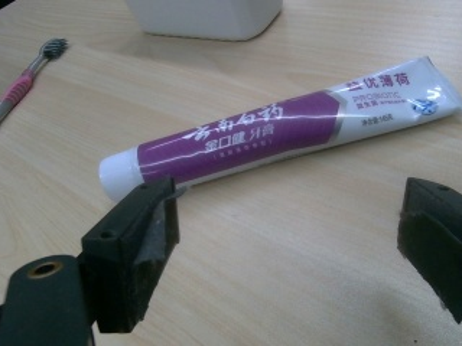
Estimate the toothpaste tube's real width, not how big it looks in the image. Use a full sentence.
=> The real-world width of the toothpaste tube is close to 2.9 cm.
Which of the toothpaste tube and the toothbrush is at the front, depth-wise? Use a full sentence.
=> In the depth comparison of the toothpaste tube and the toothbrush, the closer one is the toothpaste tube.
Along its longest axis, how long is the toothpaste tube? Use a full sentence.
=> Judging from the image, the toothpaste tube is about 19.5 cm long.
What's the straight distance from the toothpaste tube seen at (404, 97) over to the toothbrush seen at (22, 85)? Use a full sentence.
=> The real-world distance between the toothpaste tube seen at (404, 97) and the toothbrush seen at (22, 85) is approximately 33.5 cm.
